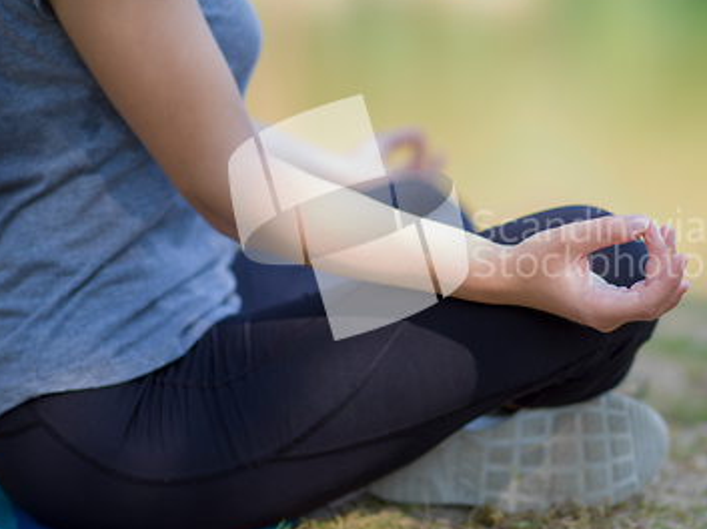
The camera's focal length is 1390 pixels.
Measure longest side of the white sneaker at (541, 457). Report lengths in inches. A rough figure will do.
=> Around 10 inches
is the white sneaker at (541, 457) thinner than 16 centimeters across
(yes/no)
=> Yes
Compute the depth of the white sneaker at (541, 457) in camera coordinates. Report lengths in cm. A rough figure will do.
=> Around 115 centimeters
